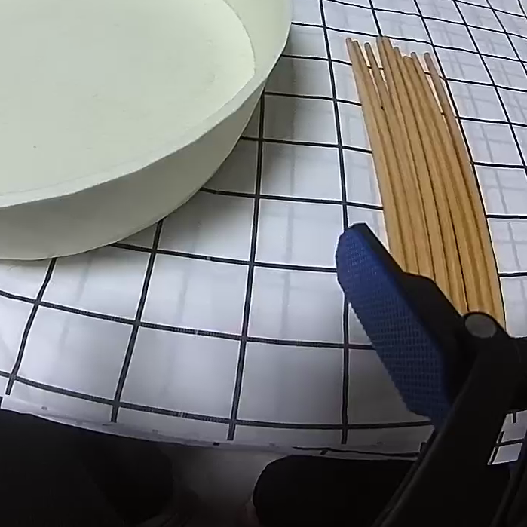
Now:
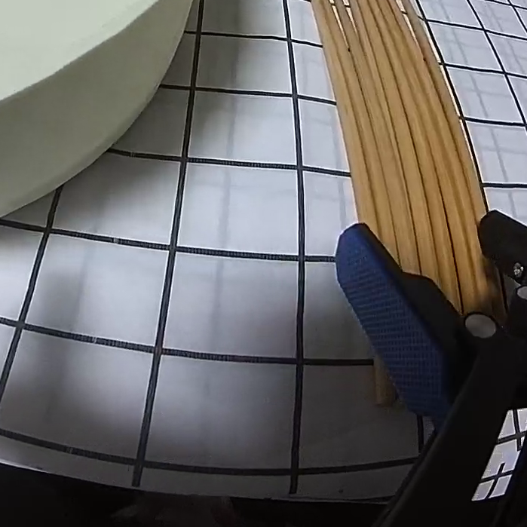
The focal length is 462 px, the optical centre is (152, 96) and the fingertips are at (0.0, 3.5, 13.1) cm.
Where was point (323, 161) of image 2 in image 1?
[362, 198]
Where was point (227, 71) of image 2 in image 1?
[286, 125]
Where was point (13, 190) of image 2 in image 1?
[128, 223]
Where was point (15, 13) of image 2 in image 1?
[114, 74]
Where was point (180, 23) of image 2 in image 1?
[257, 97]
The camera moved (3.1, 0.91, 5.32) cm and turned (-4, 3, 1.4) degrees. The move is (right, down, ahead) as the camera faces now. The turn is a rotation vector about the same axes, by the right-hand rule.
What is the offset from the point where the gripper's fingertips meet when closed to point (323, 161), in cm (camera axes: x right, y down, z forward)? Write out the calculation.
Match in image 1: (362, 198)
Lens distortion: too large to triangulate
Depth by eye ~ 18.5 cm
Right of the camera ~ 7.2 cm
Down from the camera ~ 2.8 cm
From the fingertips = (right, down, depth) - fingertips = (7.2, 2.8, 18.5) - (0.0, 3.5, 13.1) = (7.2, -0.7, 5.4) cm
If I closed now, would that point be between the fingertips? no
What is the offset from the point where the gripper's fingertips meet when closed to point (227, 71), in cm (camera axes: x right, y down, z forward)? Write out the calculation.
Match in image 1: (286, 125)
Lens distortion: too large to triangulate
Depth by eye ~ 22.1 cm
Right of the camera = (x - centre x) * depth / focal length = (227 - 152) * 22.1 / 462 = 3.6 cm
Down from the camera = (y - centre y) * depth / focal length = (71 - 96) * 22.1 / 462 = -1.2 cm
From the fingertips = (right, down, depth) - fingertips = (3.6, -1.2, 22.1) - (0.0, 3.5, 13.1) = (3.6, -4.7, 9.0) cm
If I closed now, would that point be between the fingertips? no
